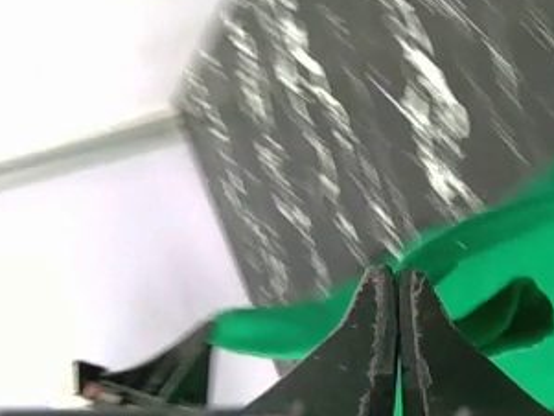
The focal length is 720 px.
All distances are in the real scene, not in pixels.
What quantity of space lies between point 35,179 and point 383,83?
0.56 meters

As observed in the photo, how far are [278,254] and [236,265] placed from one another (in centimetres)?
16.0

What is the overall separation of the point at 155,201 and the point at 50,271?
0.15 m

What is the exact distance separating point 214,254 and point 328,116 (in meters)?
0.42

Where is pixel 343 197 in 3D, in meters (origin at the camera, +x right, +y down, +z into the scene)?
(0.056, -0.009, 0.602)

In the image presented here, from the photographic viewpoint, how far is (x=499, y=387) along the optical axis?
84 millimetres

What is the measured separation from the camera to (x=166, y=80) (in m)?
0.83

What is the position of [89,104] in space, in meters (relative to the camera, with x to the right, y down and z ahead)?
(-0.198, -0.113, 0.819)

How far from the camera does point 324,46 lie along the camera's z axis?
553 mm

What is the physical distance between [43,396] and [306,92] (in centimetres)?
49.8

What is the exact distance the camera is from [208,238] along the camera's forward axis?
3.167 ft

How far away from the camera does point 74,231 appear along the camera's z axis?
36.23 inches

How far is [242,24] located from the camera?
2.236ft

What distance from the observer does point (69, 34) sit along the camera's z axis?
63.7 cm

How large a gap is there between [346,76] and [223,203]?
1.286 ft

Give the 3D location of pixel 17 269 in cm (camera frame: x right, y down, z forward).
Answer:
(-29.3, 7.0, 89.3)

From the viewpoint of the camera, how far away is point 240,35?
694 millimetres

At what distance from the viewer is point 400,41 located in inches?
18.06
